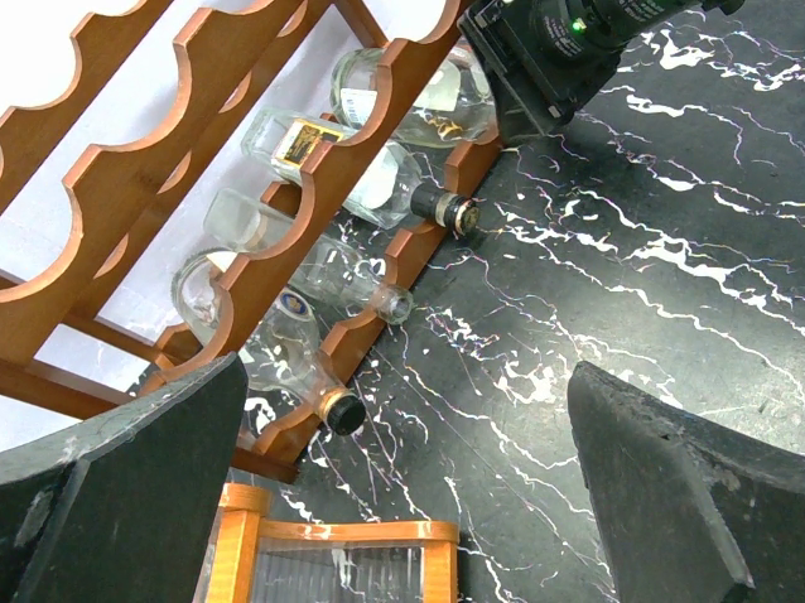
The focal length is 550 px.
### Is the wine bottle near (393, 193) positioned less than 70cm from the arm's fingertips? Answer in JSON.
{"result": true}

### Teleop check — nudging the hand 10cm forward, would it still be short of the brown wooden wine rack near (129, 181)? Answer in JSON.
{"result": true}

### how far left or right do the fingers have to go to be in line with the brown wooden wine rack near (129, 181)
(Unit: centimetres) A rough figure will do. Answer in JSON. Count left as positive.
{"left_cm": 15}

